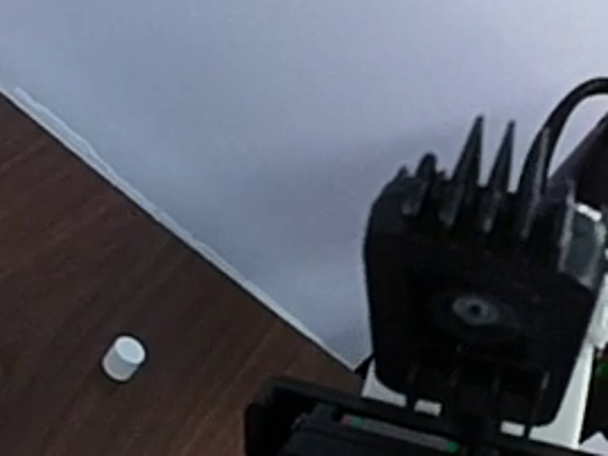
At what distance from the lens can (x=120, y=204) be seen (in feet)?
2.240

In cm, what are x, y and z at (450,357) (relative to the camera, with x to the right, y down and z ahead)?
(2.6, 2.3, 13.0)

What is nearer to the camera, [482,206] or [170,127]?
[482,206]

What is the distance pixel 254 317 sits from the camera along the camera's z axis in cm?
68.2

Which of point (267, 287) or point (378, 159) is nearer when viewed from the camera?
point (378, 159)

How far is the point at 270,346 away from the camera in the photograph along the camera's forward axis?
66.5 cm

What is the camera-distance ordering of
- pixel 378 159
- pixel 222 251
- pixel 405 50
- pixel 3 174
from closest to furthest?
pixel 3 174
pixel 405 50
pixel 378 159
pixel 222 251

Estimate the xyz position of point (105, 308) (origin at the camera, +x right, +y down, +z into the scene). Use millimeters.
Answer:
(-153, 61, 573)

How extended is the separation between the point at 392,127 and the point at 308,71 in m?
0.091

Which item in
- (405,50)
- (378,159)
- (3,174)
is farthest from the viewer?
(378,159)

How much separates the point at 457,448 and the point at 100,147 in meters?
0.657

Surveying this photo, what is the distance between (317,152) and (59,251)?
25.5 centimetres

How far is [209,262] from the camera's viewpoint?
2.307ft

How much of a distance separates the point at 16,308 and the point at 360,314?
36.1 cm

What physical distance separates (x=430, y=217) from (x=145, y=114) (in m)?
0.658

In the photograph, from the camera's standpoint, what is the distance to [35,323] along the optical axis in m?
0.517

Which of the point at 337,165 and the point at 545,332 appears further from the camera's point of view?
the point at 337,165

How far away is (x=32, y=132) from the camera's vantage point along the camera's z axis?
67.9cm

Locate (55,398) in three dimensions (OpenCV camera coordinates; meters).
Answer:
(-0.166, 0.113, 0.481)

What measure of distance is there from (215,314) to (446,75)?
11.36 inches

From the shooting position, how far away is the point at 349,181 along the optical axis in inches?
27.95

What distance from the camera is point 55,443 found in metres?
0.454

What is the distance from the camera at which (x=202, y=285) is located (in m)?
0.669
